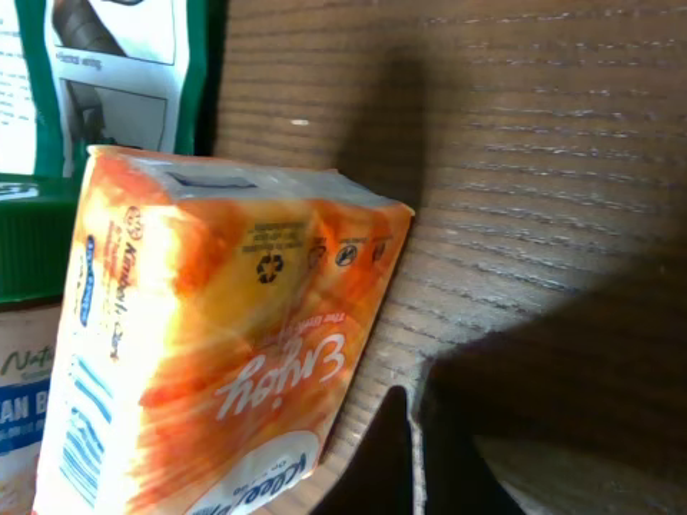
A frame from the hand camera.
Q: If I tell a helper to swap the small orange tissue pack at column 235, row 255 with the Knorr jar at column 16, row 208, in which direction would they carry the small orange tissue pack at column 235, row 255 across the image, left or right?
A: Left.
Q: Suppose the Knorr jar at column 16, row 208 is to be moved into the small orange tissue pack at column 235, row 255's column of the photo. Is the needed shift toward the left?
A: No.
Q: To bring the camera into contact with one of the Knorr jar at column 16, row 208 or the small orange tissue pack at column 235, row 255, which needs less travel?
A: The small orange tissue pack.
